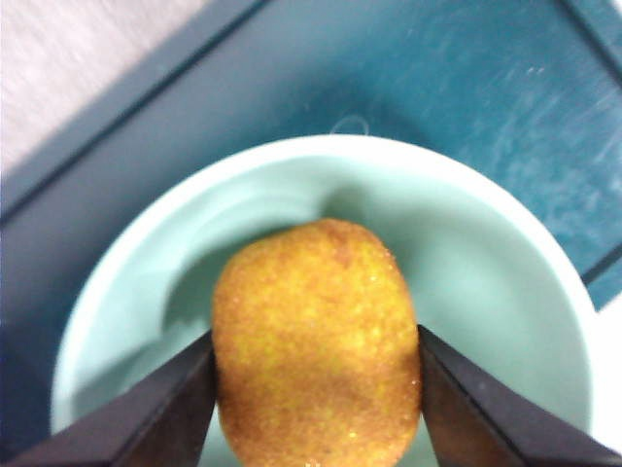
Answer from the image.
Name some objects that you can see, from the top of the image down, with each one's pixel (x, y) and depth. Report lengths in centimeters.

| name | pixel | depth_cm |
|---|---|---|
| dark blue tray | [528, 95] | 15.2 |
| light green bowl | [480, 270] | 11.8 |

